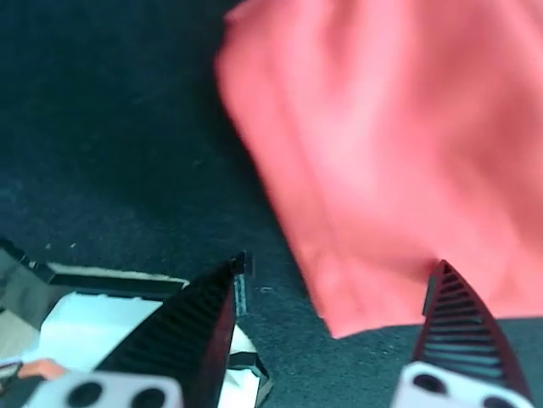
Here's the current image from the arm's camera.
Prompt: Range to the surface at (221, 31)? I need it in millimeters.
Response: It's 98 mm away.

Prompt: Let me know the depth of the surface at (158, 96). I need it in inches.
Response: It's 4.4 in away.

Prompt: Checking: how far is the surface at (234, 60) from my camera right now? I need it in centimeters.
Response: I'd estimate 10.3 cm.

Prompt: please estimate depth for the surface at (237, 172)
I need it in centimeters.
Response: About 12.3 cm.

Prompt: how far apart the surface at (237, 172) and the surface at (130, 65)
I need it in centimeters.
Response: The distance is about 4.3 cm.

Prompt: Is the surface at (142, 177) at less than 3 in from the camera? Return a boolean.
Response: False

